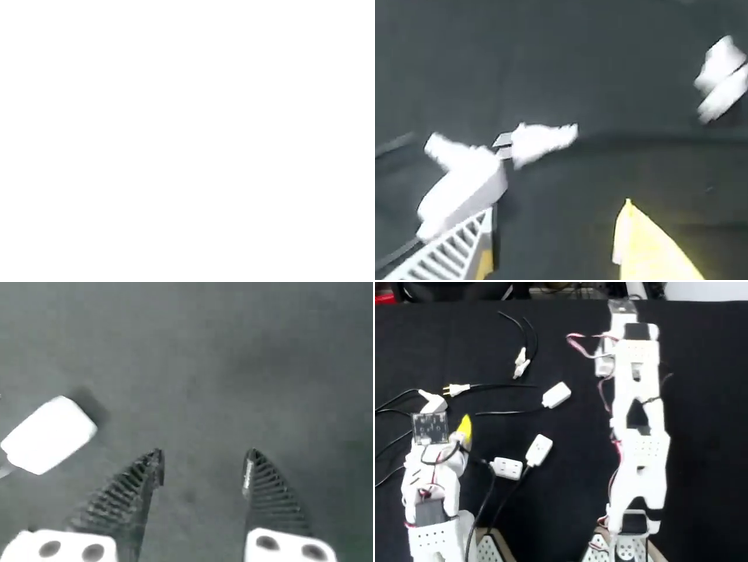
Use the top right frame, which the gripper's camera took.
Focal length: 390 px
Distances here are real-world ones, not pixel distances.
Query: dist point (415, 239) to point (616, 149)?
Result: Looks like 0.160 m.
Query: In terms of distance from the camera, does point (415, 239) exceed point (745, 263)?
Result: Yep.
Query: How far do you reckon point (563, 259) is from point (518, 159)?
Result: Estimated: 0.093 m.
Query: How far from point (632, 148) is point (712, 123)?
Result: About 0.059 m.
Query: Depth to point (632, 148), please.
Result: 0.290 m from the camera.
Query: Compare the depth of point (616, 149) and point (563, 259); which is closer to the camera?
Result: Pretty sure it's point (563, 259).
